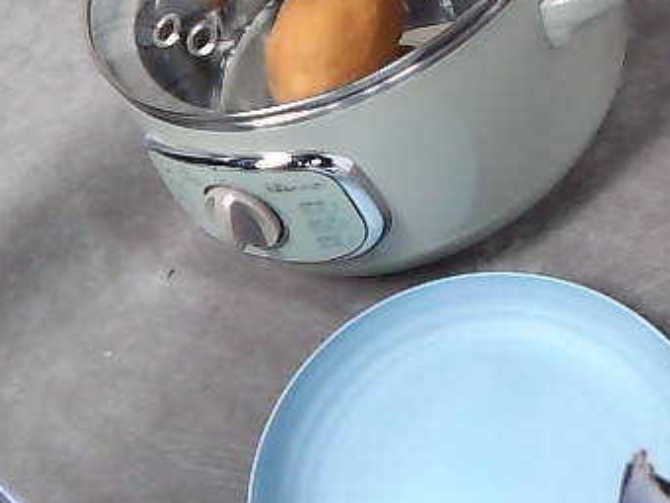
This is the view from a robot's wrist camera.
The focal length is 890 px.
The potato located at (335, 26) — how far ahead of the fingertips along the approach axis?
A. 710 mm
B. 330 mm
B. 330 mm
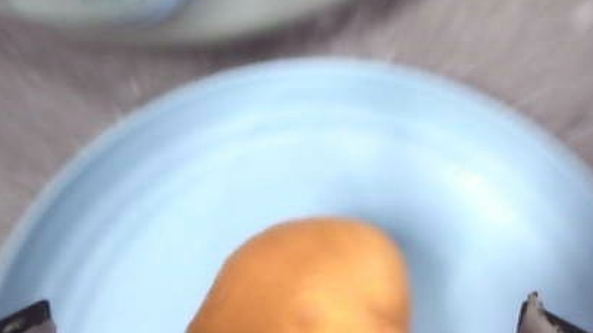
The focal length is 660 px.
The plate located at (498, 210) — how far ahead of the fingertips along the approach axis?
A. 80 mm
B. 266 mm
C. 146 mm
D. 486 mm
A. 80 mm
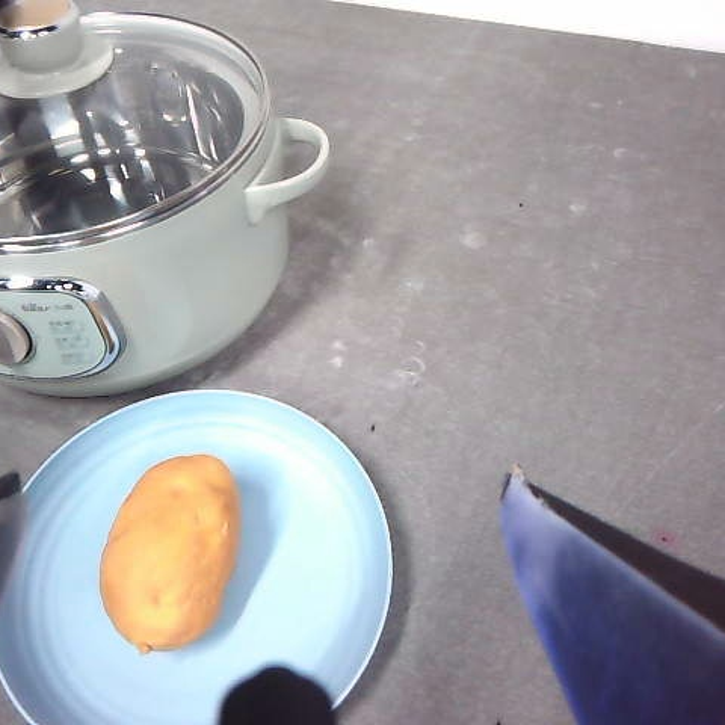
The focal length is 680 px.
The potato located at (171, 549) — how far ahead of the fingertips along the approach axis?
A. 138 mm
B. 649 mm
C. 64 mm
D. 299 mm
A. 138 mm
